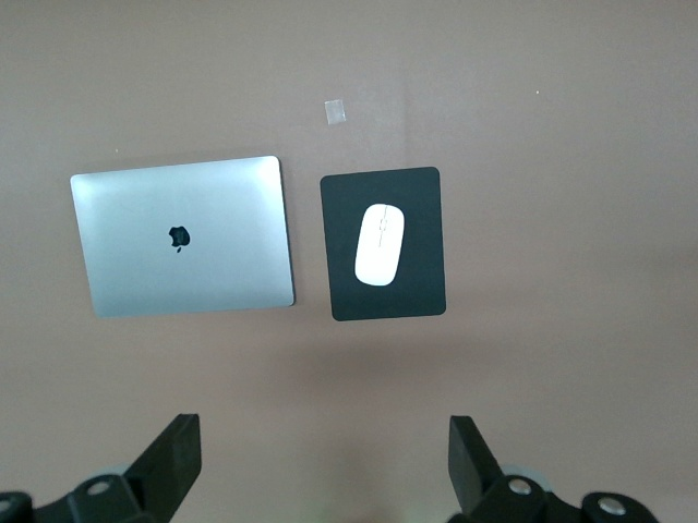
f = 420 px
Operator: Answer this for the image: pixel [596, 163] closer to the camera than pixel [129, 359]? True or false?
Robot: true
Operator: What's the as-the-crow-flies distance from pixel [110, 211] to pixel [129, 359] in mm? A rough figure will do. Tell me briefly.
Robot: Around 225 millimetres.
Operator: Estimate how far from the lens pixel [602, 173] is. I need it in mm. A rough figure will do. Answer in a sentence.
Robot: It's about 558 millimetres away.
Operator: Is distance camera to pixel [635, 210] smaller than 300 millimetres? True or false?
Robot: false
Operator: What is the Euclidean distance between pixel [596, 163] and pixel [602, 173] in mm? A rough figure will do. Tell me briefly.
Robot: Just about 16 millimetres.
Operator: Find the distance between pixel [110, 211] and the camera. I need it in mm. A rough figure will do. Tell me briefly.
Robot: Depth: 599 millimetres.
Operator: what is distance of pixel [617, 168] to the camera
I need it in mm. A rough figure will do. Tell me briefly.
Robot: 556 millimetres.
